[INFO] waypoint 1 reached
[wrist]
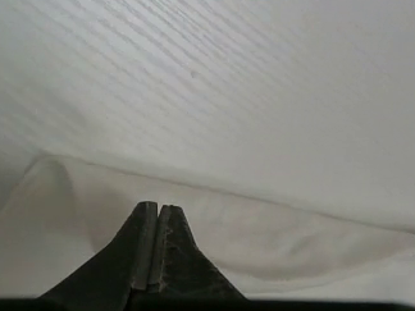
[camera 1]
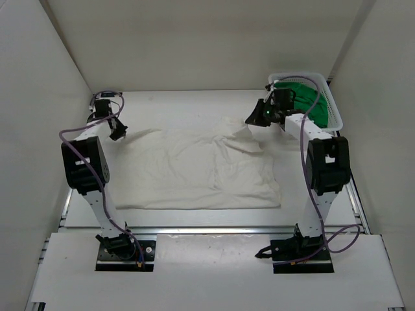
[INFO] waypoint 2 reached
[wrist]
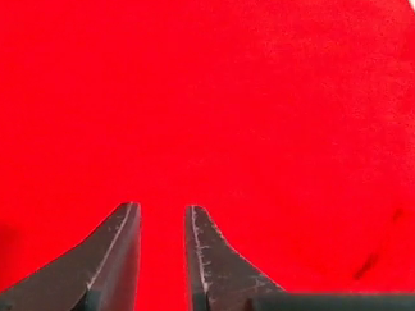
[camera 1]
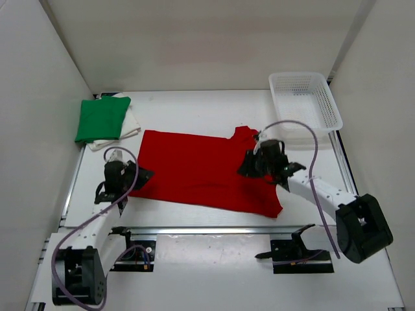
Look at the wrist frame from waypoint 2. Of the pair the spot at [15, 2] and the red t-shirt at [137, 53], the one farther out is the red t-shirt at [137, 53].
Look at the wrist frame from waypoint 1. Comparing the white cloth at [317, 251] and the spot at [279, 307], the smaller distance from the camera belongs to the spot at [279, 307].
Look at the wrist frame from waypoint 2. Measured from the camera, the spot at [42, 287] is 8.2 centimeters away.
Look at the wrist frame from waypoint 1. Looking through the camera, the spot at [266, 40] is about 21.6 centimeters away.
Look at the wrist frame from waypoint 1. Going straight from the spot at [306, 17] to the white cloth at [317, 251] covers 11.2 centimeters.
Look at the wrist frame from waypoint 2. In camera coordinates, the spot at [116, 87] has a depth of 21.7 centimeters.
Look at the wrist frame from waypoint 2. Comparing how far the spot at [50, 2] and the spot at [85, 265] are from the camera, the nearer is the spot at [85, 265].
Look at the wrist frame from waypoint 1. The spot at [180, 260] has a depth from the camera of 9.7 centimeters.
